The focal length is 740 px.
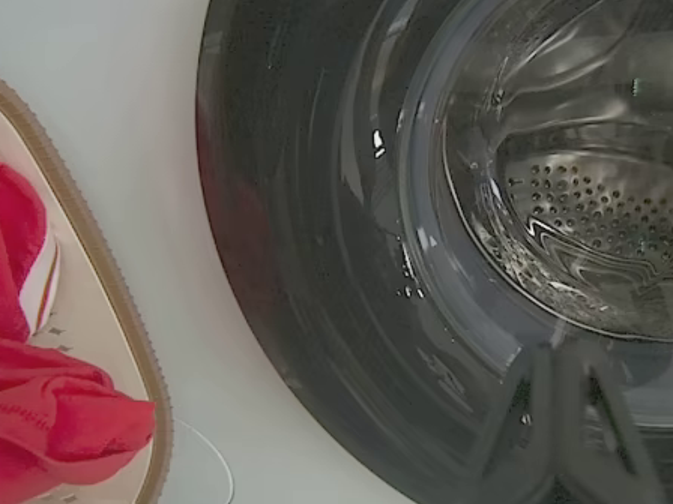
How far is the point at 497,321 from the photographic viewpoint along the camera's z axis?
45.0 cm

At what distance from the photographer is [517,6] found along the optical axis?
0.351 meters

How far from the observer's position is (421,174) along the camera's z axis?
1.357 feet

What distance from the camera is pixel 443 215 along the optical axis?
0.431m

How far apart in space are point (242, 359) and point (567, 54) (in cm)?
27.8

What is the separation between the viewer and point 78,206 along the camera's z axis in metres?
0.449

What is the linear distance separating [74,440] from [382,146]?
187 mm

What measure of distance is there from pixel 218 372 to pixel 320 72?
0.231m

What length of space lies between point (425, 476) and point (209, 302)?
0.168 metres

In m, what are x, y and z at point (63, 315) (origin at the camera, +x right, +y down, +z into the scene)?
(-0.146, 0.035, 0.476)

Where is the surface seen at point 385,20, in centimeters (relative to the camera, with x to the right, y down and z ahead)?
(2.2, -10.8, 34.5)

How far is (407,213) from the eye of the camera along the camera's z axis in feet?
1.372

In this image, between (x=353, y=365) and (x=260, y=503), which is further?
(x=260, y=503)

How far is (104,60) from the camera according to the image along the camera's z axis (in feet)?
1.421

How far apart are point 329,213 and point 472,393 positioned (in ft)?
0.448

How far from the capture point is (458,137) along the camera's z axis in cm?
40.5

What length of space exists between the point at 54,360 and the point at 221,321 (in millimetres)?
120

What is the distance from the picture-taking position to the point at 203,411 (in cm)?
53.5

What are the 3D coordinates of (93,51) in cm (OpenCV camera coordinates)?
(-12.2, -10.6, 43.3)
